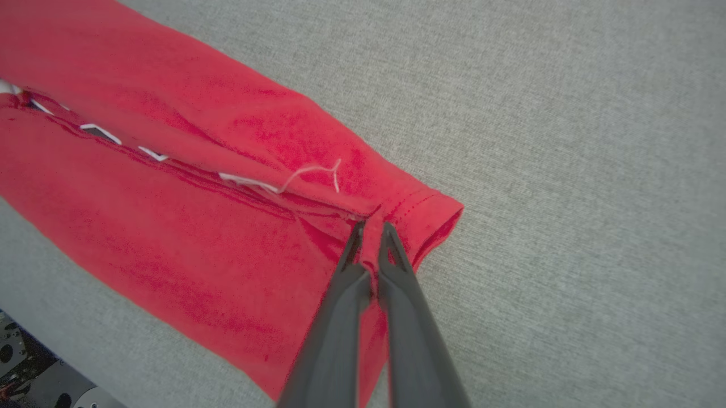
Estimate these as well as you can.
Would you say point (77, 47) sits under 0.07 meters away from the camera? No
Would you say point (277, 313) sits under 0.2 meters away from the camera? Yes
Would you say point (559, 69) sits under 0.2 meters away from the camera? Yes
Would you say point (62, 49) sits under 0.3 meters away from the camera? Yes
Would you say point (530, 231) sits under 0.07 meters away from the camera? No
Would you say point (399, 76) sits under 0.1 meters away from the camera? No
